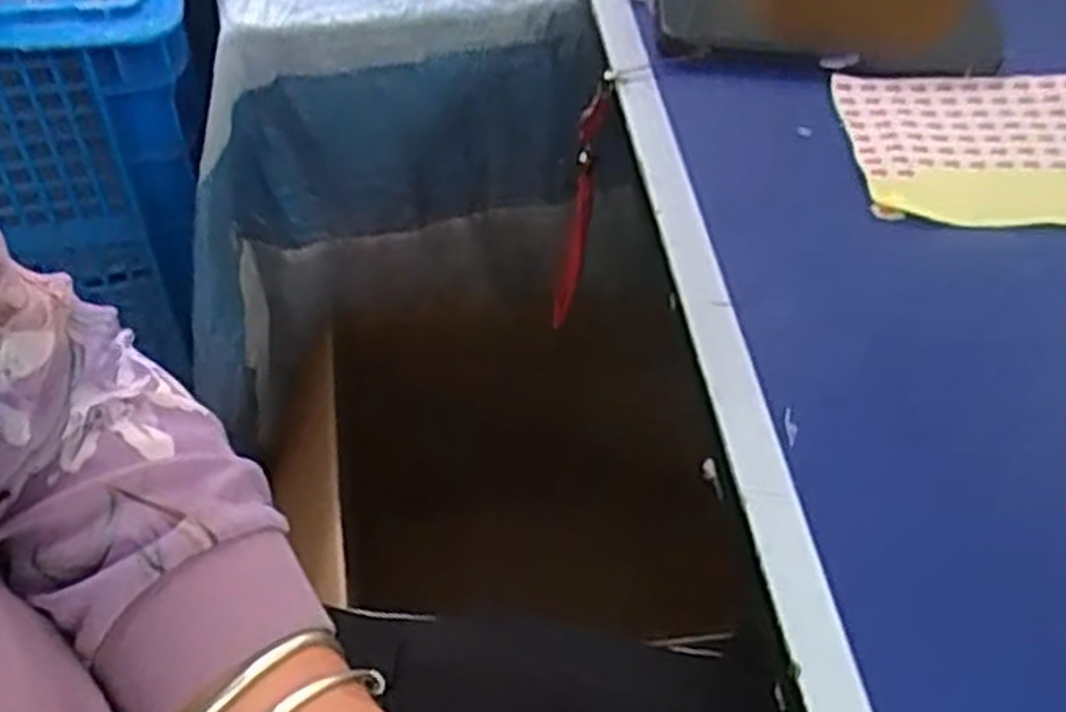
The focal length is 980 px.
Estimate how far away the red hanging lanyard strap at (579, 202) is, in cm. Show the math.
Opposite edges: (602, 77), (556, 330)
Physical span ≈ 14.3 cm
Span in the image = √((602 − 556)² + (330 − 77)²) = 257 px
Distance from the camera = focal length × physical span / span in the image = 980 × 14.3 / 257 = 54.5 cm
